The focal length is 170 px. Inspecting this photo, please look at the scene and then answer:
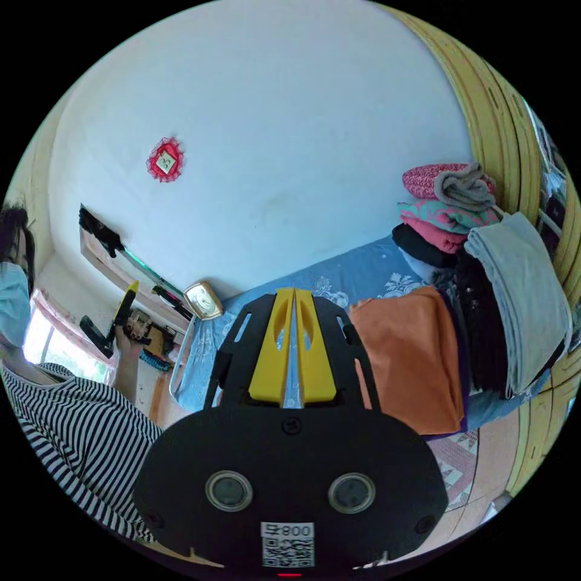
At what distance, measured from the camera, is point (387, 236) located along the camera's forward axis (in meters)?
1.03

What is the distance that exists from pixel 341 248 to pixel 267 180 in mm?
674

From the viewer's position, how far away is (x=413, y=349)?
1.252ft

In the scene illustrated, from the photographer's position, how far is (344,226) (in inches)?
40.58

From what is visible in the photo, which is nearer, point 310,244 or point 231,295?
point 310,244

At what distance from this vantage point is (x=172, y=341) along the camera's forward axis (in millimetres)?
2805

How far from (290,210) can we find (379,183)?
0.56 meters

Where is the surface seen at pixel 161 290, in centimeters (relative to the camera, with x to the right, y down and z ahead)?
(-158.9, -6.5, 169.9)

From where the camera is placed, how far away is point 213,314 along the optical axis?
177.1 centimetres

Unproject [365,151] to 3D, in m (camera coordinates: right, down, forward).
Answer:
(0.376, -0.750, 0.644)

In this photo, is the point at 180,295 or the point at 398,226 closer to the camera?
the point at 398,226

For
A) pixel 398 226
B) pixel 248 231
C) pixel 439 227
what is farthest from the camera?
pixel 248 231

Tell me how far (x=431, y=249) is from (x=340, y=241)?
629 millimetres

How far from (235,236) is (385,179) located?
1.07 metres

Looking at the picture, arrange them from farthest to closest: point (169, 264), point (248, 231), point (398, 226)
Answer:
point (169, 264) > point (248, 231) > point (398, 226)

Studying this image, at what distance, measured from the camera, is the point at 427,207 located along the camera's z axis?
0.52 meters

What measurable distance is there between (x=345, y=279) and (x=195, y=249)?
1.24 metres

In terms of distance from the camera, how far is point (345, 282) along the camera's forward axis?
1.04 meters

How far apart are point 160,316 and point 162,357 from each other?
90.6 cm

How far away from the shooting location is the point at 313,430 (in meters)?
0.04

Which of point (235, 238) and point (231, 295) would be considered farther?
point (231, 295)

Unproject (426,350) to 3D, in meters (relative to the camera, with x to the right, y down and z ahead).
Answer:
(0.355, 0.143, 0.355)

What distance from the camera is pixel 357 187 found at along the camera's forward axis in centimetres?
81.6
